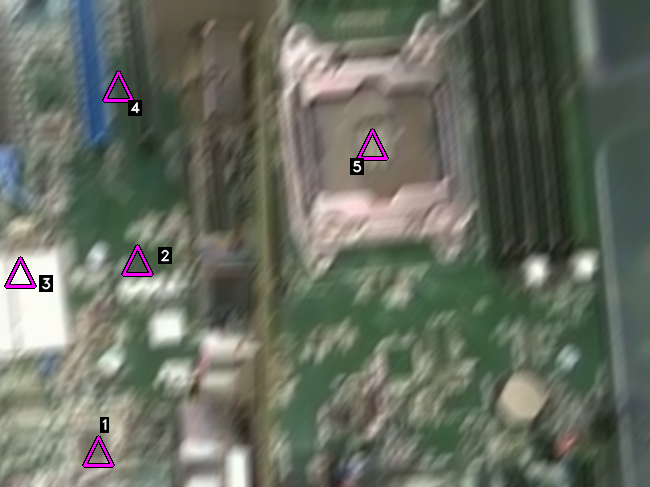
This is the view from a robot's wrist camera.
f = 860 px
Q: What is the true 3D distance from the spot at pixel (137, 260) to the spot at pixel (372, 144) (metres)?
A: 0.110
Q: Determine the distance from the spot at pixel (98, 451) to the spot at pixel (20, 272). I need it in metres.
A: 0.082
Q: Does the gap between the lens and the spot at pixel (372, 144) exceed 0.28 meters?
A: yes
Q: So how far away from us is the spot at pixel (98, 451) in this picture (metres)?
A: 0.346
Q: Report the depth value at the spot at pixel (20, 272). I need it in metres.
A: 0.336
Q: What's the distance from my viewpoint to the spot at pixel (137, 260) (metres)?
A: 0.352
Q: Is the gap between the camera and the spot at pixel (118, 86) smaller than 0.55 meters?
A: yes
